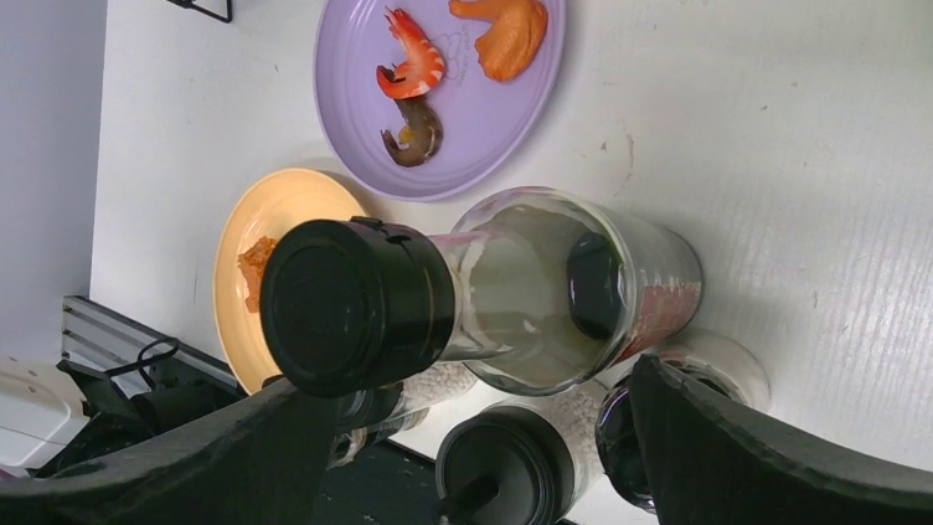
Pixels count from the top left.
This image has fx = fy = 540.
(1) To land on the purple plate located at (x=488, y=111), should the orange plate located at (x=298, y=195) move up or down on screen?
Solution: up
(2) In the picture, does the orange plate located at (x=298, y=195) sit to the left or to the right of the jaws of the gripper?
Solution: left
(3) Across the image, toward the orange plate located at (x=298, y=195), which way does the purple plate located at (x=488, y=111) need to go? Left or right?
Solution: left
